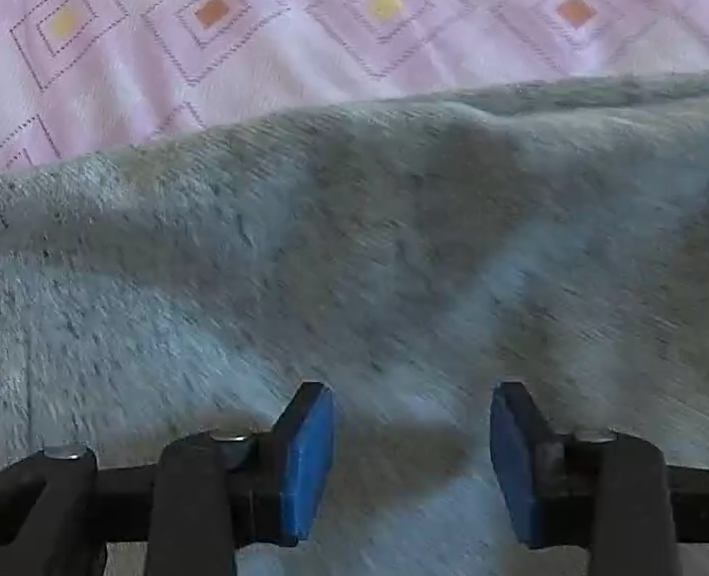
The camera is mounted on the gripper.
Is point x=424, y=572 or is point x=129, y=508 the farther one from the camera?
point x=424, y=572
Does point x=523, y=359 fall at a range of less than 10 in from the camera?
yes
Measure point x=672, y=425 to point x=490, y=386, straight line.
approx. 1.7 in
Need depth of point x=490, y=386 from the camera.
approx. 6.5 in
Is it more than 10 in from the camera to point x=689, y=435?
no
